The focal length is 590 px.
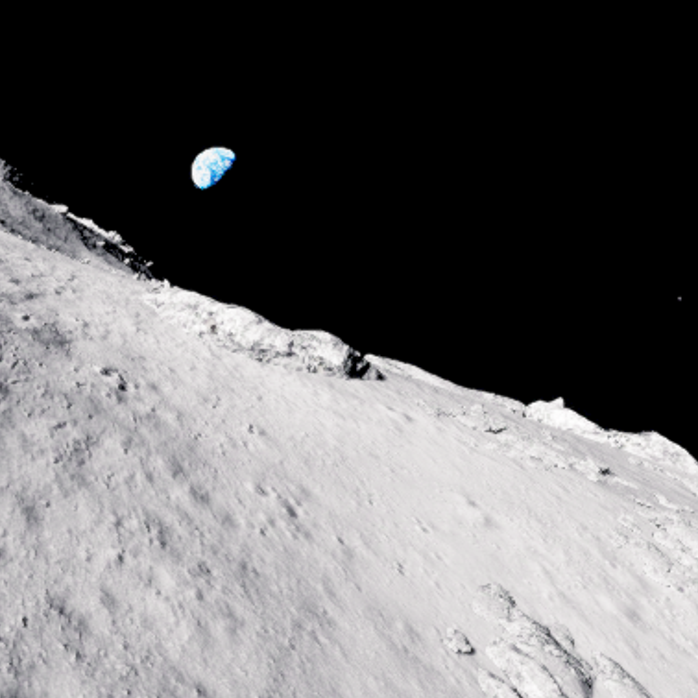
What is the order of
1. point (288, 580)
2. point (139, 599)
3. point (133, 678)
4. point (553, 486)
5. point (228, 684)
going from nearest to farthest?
point (133, 678) → point (228, 684) → point (139, 599) → point (288, 580) → point (553, 486)

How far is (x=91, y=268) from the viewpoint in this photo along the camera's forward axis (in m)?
44.7

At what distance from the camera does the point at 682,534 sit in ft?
88.2

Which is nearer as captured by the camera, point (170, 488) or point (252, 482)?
point (170, 488)

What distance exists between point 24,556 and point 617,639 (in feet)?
54.0

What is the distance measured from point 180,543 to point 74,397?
266 inches

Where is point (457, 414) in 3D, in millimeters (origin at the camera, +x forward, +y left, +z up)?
(34121, -5535, -3432)

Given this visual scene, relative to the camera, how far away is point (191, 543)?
13845mm

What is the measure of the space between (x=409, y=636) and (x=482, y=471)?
1337 cm

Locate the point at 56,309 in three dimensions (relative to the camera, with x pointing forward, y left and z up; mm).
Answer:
(25867, 13799, 1816)

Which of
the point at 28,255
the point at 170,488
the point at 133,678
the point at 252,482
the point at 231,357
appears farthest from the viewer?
the point at 28,255

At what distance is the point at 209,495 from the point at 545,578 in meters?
11.2

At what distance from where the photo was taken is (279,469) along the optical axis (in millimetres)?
20314

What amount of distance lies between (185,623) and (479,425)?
2387 centimetres

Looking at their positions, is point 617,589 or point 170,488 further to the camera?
point 617,589

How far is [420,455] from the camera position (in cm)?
2704

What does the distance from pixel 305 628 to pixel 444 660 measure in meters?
3.56

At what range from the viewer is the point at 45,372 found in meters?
18.1

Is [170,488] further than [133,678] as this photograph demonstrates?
Yes

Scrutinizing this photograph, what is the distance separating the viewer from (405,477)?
24062 mm

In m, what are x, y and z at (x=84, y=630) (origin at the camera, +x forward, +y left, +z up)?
(9.65, 4.43, -4.64)

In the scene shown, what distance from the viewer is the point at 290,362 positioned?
110 feet

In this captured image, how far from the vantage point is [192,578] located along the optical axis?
41.6ft
